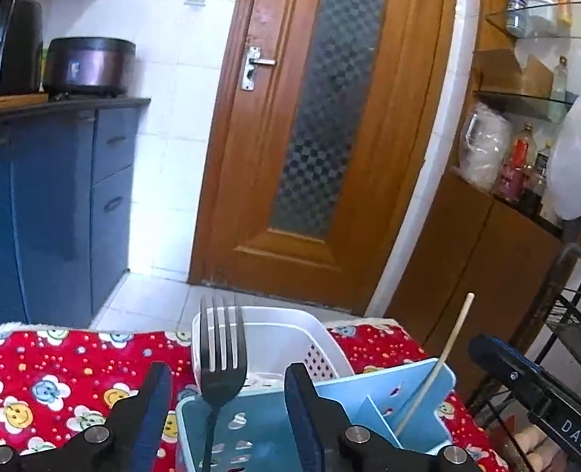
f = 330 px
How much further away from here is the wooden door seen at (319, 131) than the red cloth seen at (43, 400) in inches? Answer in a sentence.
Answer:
The depth gap between the red cloth seen at (43, 400) and the farther wooden door seen at (319, 131) is 42 inches.
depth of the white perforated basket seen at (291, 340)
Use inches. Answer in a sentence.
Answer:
Relative to the camera, the white perforated basket seen at (291, 340) sits at a depth of 13 inches.
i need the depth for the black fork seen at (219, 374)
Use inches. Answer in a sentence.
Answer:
The black fork seen at (219, 374) appears at a camera distance of 5 inches.
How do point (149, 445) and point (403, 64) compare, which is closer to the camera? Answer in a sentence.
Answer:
From the camera's viewpoint, the closer of point (149, 445) and point (403, 64) is point (149, 445).
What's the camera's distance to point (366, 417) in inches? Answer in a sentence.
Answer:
From the viewpoint of this photo, point (366, 417) is 8 inches away.
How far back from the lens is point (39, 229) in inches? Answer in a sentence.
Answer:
The distance from the camera to point (39, 229) comes out to 24 inches.
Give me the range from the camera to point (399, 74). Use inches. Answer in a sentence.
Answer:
The camera sees point (399, 74) at a depth of 47 inches.
